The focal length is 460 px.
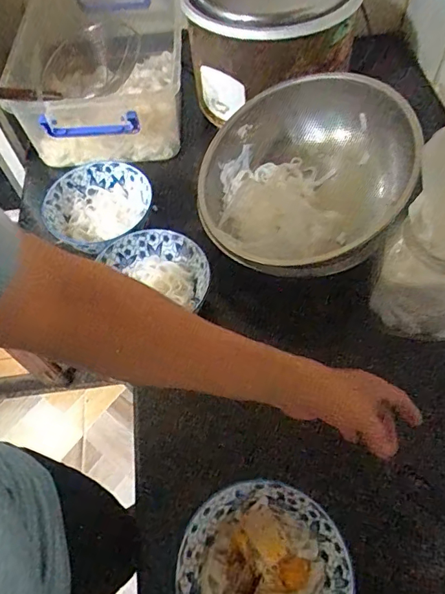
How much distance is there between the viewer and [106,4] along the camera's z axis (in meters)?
0.994

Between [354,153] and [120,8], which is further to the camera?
[120,8]

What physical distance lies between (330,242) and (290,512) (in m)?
0.358

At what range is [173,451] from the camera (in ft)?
2.046

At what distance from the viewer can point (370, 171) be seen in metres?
0.646

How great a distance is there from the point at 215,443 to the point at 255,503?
11.3 centimetres

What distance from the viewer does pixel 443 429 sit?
1.877 feet

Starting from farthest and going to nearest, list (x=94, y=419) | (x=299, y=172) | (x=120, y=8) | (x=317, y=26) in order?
(x=94, y=419)
(x=120, y=8)
(x=299, y=172)
(x=317, y=26)

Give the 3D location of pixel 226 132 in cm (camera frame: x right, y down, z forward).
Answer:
(0.7, -25.9, 72.5)

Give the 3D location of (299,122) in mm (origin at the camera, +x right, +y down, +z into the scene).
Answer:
(119, -271, 714)

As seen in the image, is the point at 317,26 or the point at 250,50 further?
the point at 250,50

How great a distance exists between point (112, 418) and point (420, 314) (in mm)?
981

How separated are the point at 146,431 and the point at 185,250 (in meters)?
0.261

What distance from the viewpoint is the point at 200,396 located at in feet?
1.928

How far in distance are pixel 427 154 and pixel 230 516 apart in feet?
1.447

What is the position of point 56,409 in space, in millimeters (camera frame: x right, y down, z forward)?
(-476, 322, 1318)

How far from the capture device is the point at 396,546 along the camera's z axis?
1.740 ft

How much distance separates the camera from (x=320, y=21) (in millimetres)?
568

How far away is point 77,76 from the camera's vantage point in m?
0.987

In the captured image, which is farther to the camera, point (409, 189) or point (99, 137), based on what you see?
point (99, 137)

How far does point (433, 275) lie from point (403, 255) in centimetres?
3.9

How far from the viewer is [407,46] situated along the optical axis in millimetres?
930

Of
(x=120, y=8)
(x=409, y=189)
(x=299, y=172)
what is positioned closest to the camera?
(x=409, y=189)
